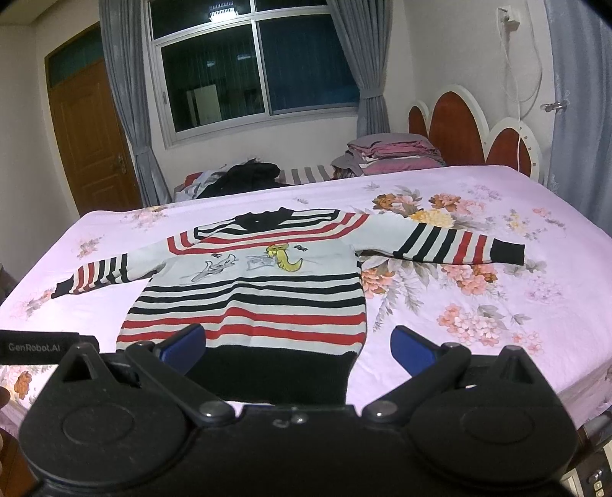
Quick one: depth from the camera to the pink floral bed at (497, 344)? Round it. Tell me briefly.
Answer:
About 1 ft from the camera.
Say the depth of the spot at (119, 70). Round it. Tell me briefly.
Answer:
It's roughly 5 ft from the lens.
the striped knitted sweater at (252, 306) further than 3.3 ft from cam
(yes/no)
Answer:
No
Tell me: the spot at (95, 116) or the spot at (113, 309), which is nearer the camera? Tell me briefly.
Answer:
The nearer one is the spot at (113, 309).
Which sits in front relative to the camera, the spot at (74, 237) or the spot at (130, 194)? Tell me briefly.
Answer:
The spot at (74, 237).
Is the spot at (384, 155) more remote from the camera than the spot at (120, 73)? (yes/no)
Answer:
No
